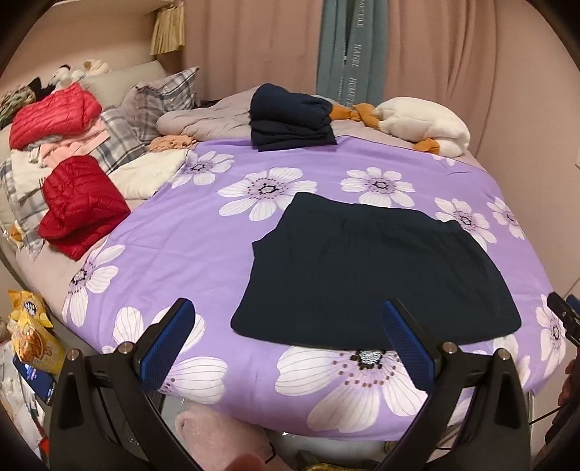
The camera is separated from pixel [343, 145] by 750 millimeters.
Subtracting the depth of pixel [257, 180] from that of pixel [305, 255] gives -204 millimeters.
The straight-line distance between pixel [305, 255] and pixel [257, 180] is 296 millimeters.
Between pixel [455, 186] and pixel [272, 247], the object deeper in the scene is pixel [455, 186].
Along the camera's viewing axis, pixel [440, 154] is 735 millimeters out.
